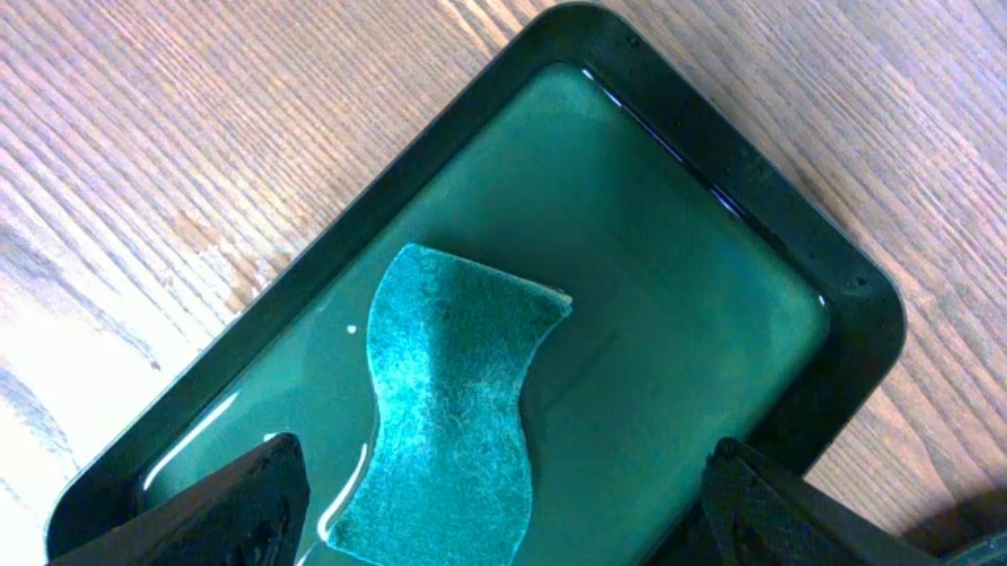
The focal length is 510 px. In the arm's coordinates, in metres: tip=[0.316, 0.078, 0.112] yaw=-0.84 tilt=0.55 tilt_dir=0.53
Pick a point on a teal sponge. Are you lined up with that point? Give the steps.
Teal sponge: pixel (449, 392)
Where the gripper would land: (471, 392)
Error right in the picture ≈ -0.009 m
Error up in the picture ≈ 0.000 m
Picture right, in the arm's axes = (cos(yaw), sin(yaw)) = (cos(-0.84), sin(-0.84)) = (0.667, -0.745)
Picture up, in the arm's axes = (-sin(yaw), cos(yaw)) = (0.745, 0.667)
Move = error right × picture right + error up × picture up = -0.009 × (0.667, -0.745) + 0.000 × (0.745, 0.667) = (-0.006, 0.007) m
Goal = tip + move = (0.316, 0.078) + (-0.006, 0.007) = (0.310, 0.085) m
Distance to move = √((-0.006)² + 0.007²) = 0.009 m
Lined up (within 0.02 m)? 0.009 < 0.02, so yes
